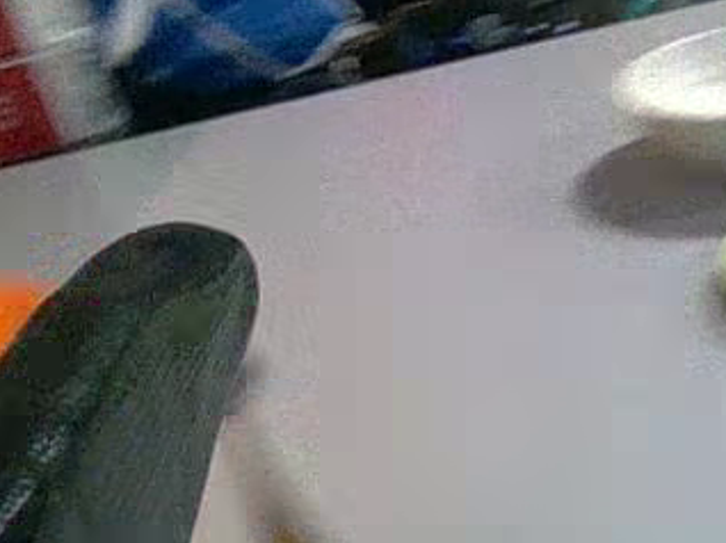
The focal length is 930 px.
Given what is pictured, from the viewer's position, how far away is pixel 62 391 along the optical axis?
0.230 ft

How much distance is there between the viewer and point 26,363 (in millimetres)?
73

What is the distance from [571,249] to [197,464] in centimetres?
41.9

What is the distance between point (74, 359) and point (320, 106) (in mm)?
818

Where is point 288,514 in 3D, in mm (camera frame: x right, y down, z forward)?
(-28, 95, 380)

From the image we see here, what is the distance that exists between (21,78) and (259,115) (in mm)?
272

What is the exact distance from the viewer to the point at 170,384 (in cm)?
8.1

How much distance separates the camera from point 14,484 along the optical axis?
0.064 metres

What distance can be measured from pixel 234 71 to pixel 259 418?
2.106 feet

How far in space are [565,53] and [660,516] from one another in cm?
57.5

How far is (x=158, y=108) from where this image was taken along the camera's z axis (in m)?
1.052

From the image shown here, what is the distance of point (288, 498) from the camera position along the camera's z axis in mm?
389

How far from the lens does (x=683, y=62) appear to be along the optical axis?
554 millimetres

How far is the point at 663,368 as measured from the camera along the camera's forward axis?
380 millimetres

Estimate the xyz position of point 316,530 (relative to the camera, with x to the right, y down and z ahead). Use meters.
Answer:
(-0.016, 0.098, 0.368)

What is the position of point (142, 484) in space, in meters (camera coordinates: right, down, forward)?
(-0.017, 0.017, 0.078)

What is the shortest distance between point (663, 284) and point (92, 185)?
58.5 cm

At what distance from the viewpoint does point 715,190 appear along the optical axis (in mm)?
492
